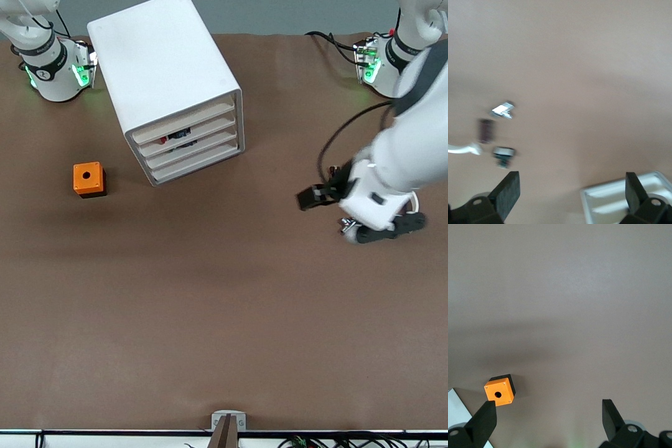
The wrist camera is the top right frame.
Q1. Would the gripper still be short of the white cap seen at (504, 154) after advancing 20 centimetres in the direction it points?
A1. Yes

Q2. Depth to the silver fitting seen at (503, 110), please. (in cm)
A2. About 47.4 centimetres

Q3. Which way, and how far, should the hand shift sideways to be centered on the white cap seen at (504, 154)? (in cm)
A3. 21.1 centimetres to the left

